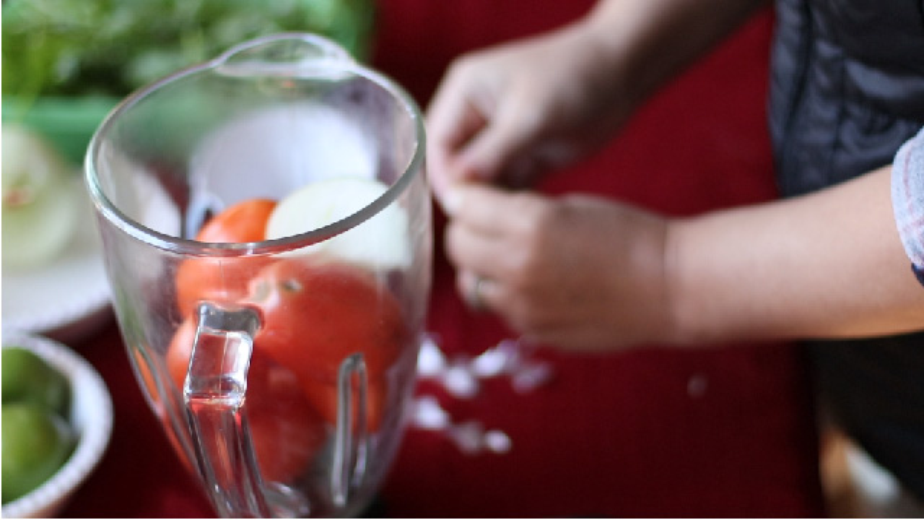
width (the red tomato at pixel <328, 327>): 68 mm
